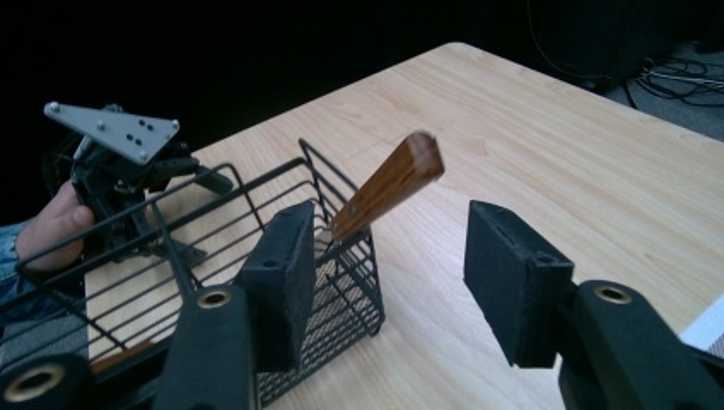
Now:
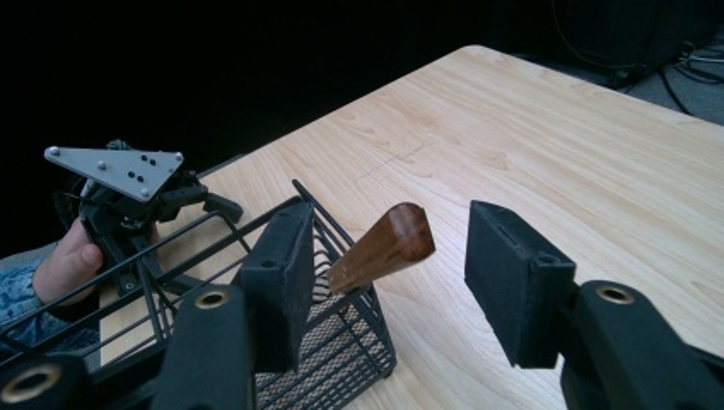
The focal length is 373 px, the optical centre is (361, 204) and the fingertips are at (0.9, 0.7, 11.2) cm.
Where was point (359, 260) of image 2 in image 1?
[370, 194]
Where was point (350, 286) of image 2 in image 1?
[357, 225]
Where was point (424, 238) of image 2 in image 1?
[436, 158]
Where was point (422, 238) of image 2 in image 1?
[435, 158]
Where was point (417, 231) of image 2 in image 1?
[431, 153]
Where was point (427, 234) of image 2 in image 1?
[439, 157]
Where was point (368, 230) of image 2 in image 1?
[382, 163]
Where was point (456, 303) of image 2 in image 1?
[439, 271]
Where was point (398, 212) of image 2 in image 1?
[414, 139]
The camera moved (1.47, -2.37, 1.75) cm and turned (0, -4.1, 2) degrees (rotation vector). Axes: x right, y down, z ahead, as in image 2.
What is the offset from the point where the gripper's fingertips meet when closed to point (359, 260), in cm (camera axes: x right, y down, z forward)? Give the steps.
In image 1: (370, 194)
Lens distortion: small
With the camera's turn undone = (370, 194) rotated by (0, 4.1, -2) degrees = (396, 193)
Disparity in y = 193 − 260 = -67 px
Pixels from centre = 193 − 204 = -11 px
Depth = (focal length × move down − pixels from centre × move ahead) ÷ disparity = (373 × (-2.37) − (-11) × 1.75) ÷ (-67) = (-884.01 − (-19.25)) ÷ (-67) = -864.76 ÷ (-67) = 12.9 cm
Right of the camera = (x − centre x) × depth ÷ focal length = (359 − 361) × 12.9 ÷ 373 = -0.1 cm
Down from the camera = (y − centre y) × depth ÷ focal length = (260 − 204) × 12.9 ÷ 373 = 1.9 cm
From the fingertips = (right, down, depth) − fingertips = (-0.1, 1.9, 12.9) − (0.9, 0.7, 11.2) = (-1.0, 1.2, 1.7) cm
Between the fingers? maybe
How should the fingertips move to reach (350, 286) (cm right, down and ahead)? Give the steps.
In image 1: (357, 225)
Lens distortion: small
With the camera's turn undone = (357, 225) rotated by (0, 4.1, -2) degrees = (384, 225)
Disparity in y = 225 − 286 = -61 px
Pixels from centre = 225 − 204 = 21 px
Depth = (focal length × move down − pixels from centre × move ahead) ÷ disparity = (373 × (-2.37) − 21 × 1.75) ÷ (-61) = (-884.01 − 36.75) ÷ (-61) = -920.76 ÷ (-61) = 15.1 cm
Right of the camera = (x − centre x) × depth ÷ focal length = (350 − 361) × 15.1 ÷ 373 = -0.4 cm
Down from the camera = (y − centre y) × depth ÷ focal length = (286 − 204) × 15.1 ÷ 373 = 3.3 cm
From the fingertips = (right, down, depth) − fingertips = (-0.4, 3.3, 15.1) − (0.9, 0.7, 11.2) = (-1.3, 2.6, 3.9) cm
Between the fingers? no
